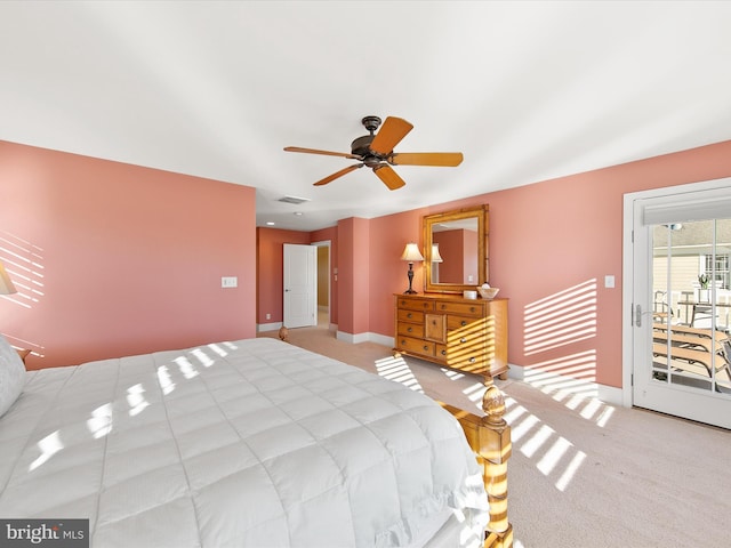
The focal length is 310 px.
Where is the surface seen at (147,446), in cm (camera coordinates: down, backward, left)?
(57, -103, 72)

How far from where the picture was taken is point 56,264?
277 centimetres

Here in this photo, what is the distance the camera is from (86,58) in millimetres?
1626

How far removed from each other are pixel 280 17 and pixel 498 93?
1.28 metres

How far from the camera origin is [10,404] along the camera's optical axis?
1.28m

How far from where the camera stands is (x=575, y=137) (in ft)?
7.98

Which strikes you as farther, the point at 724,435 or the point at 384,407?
the point at 724,435

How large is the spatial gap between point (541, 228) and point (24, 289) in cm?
501

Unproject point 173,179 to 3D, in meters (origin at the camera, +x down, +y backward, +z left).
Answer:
(-1.00, -3.32, 2.04)

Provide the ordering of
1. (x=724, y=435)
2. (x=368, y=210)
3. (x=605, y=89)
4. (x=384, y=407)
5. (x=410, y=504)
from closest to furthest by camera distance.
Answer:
(x=410, y=504), (x=384, y=407), (x=605, y=89), (x=724, y=435), (x=368, y=210)

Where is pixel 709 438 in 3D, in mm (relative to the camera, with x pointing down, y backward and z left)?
(1243, -2354, -2594)

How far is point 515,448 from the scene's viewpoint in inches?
88.4

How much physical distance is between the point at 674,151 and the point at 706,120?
0.59 meters

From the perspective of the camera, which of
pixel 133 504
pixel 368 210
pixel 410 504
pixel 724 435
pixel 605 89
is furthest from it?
pixel 368 210

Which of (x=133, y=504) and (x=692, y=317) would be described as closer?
(x=133, y=504)

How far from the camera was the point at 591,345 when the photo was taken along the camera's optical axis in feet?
10.4

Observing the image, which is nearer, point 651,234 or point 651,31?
point 651,31

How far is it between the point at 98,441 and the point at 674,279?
4035 millimetres

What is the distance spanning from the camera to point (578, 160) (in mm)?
2902

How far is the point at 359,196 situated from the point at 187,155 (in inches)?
80.1

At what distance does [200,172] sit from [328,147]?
1.60 meters

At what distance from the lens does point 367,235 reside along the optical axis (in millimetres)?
5691

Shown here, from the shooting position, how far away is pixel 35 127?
235cm
